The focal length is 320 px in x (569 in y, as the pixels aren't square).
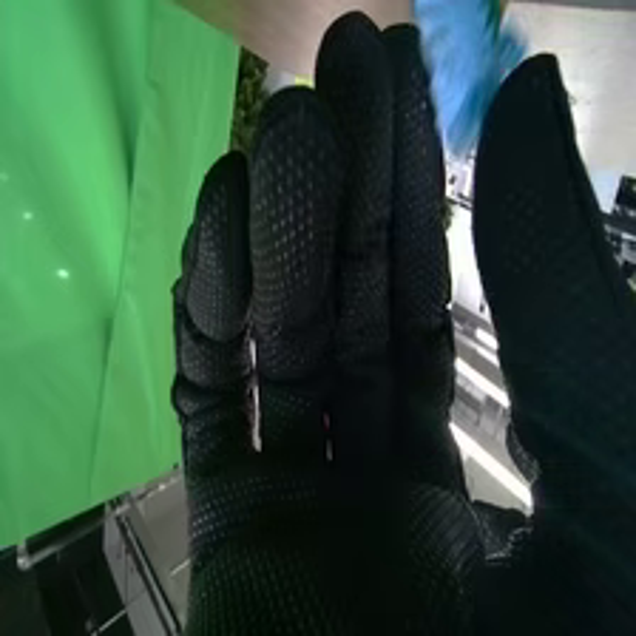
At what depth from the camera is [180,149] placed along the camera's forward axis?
118.4 centimetres

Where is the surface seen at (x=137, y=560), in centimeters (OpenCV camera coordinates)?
(-135.1, 101.6, 234.4)

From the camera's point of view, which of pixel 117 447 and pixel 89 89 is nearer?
pixel 89 89

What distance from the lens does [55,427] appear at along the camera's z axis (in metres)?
1.075

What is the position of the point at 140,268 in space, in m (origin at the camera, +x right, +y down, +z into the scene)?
(-0.658, -0.098, 1.162)

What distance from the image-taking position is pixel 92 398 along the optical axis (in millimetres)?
1139

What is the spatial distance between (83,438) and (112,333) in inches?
9.42

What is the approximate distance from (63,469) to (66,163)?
0.610 meters

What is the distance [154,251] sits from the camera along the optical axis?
118.6cm

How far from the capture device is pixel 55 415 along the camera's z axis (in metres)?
1.067

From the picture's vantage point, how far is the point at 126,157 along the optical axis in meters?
1.055

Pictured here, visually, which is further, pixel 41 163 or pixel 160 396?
pixel 160 396

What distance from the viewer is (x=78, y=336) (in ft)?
3.491

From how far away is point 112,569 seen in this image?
97.36 inches

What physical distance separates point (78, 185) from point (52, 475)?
1.907ft

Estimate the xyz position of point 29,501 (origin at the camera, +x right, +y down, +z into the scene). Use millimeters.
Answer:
(-979, 350, 1070)

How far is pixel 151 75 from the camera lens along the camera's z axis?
1.064 metres

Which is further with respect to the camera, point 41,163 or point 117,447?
point 117,447

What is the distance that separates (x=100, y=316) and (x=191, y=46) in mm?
624

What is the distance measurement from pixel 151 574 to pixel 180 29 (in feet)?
6.977

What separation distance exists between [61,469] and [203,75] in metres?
0.944
